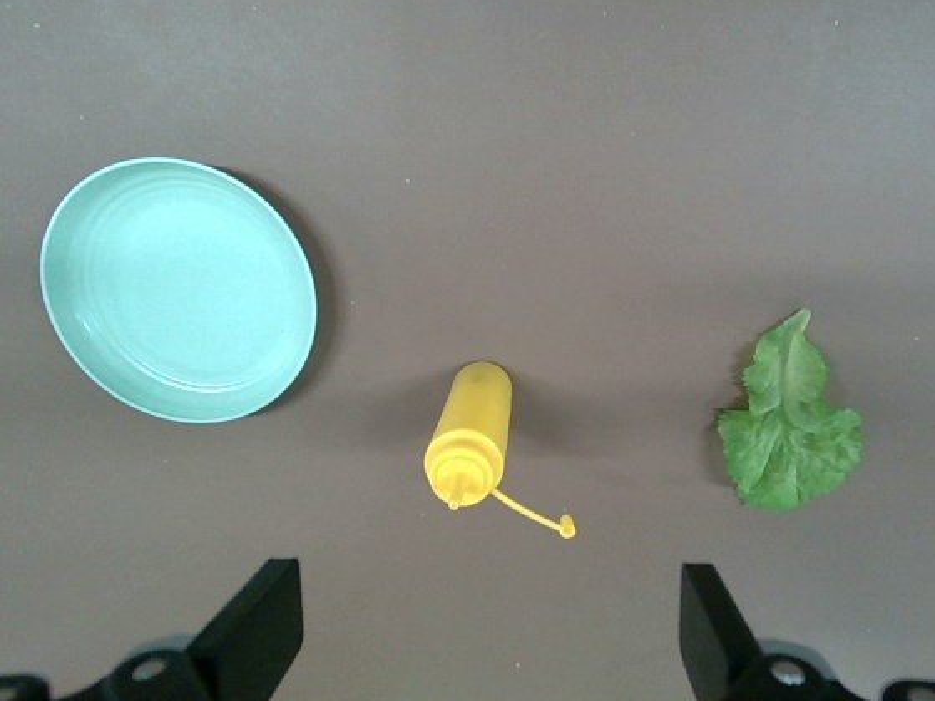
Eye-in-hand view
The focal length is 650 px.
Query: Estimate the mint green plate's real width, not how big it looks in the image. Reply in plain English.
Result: The mint green plate measures 7.8 in across.
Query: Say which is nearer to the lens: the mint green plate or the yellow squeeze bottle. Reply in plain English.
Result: Of the mint green plate and the yellow squeeze bottle, the shallower in depth is the yellow squeeze bottle.
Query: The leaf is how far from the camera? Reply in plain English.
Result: Seen from the camera, the leaf lies at a depth of 20.7 in.
